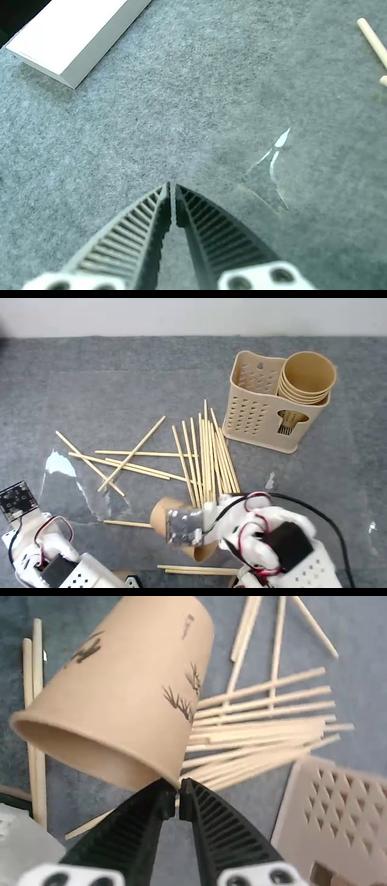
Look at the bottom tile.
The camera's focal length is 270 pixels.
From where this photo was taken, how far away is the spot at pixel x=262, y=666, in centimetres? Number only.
26.1
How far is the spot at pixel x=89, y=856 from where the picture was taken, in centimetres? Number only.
8.2
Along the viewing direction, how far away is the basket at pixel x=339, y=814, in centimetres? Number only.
24.2
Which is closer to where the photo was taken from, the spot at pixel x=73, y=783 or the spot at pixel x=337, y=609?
spot at pixel x=73, y=783
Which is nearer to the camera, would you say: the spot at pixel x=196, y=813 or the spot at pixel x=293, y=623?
spot at pixel x=196, y=813
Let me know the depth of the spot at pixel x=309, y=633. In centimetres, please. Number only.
27.9
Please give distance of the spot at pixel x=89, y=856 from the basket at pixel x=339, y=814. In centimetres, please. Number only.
22.5
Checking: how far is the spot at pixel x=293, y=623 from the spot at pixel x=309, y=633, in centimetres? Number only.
2.4
